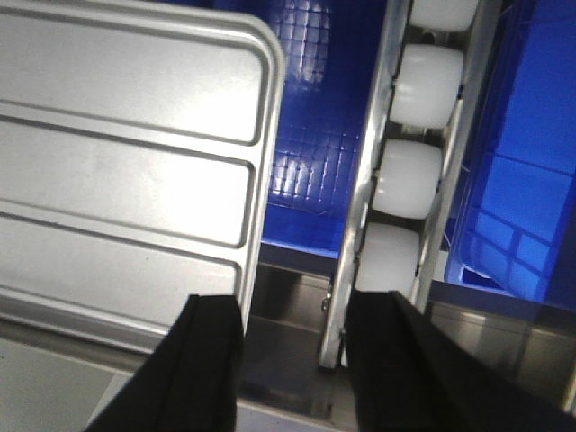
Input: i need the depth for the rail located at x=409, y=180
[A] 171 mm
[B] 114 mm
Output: A
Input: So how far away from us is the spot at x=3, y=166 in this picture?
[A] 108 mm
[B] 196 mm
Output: B
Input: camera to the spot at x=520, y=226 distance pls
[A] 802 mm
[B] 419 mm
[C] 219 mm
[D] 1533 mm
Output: B
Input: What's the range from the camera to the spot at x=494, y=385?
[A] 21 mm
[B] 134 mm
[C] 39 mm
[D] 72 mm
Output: D
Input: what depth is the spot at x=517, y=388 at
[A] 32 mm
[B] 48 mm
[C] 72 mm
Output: C
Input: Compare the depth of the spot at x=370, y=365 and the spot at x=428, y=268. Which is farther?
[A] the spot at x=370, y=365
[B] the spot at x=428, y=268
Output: B
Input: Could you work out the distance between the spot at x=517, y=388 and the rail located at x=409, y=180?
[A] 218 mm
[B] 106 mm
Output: B
